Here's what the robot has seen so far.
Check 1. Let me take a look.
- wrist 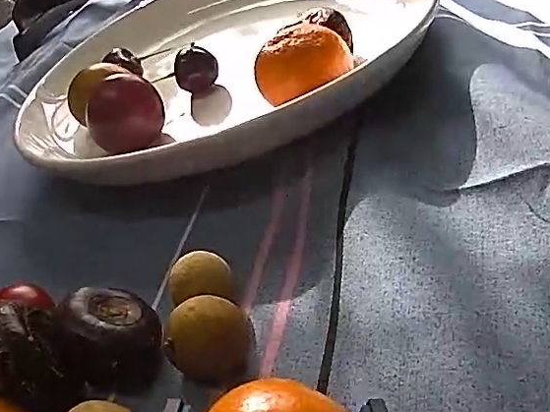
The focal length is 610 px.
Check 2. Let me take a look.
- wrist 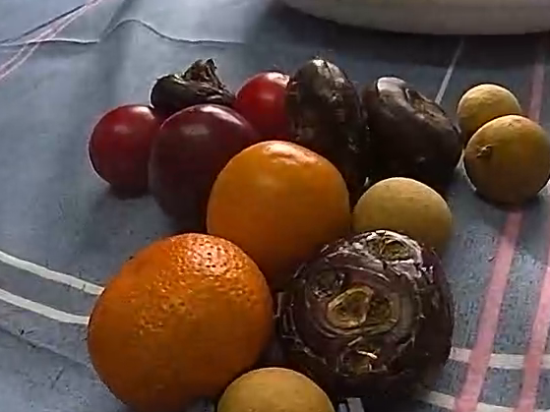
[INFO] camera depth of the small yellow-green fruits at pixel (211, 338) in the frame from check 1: 18.1 centimeters
